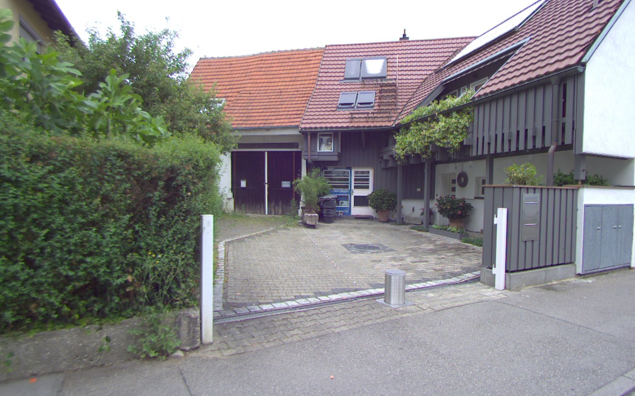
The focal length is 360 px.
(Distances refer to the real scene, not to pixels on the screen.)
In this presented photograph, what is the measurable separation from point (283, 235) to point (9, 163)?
7.77 meters

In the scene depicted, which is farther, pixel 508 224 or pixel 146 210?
pixel 508 224

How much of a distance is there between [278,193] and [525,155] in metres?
9.78

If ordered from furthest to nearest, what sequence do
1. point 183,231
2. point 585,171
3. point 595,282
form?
point 585,171
point 595,282
point 183,231

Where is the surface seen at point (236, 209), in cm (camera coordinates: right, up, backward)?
(-350, -49, -1541)

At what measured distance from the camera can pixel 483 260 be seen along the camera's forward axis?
6.19 m

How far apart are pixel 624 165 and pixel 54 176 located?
32.7 feet

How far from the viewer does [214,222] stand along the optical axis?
3.87m

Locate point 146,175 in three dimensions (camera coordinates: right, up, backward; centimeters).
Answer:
(-140, 18, -292)

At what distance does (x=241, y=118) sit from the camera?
15863 mm

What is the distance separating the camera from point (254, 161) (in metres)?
16.5

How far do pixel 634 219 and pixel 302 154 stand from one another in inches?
411

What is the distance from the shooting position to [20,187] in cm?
243

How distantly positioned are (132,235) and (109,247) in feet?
1.55

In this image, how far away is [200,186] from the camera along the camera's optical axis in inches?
139

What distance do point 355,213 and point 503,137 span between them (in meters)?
7.59

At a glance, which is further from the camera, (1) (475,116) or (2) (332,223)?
(2) (332,223)

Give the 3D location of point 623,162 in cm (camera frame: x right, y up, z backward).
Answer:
(655, 74, -789)

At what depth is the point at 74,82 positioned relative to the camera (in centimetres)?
322

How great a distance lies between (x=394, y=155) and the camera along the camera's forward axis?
1374 centimetres

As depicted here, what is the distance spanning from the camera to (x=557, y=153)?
30.8ft

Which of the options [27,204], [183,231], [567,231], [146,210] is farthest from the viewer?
[567,231]
